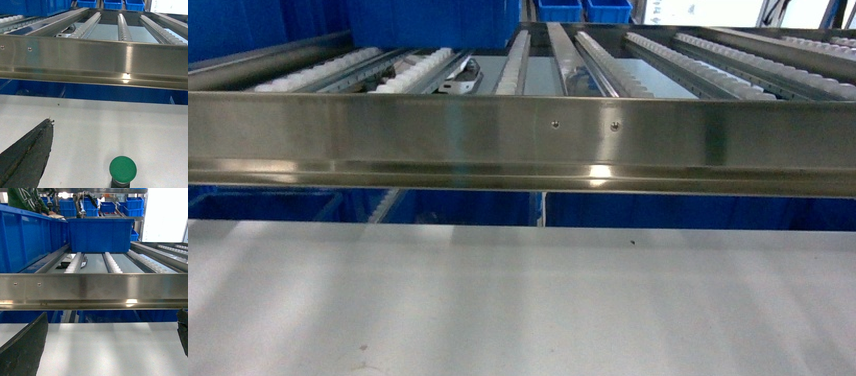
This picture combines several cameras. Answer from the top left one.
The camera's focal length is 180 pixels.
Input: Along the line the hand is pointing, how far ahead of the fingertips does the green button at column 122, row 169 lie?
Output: 8.1 cm.
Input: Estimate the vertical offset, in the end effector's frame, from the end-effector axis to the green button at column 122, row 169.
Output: 15.5 cm down.
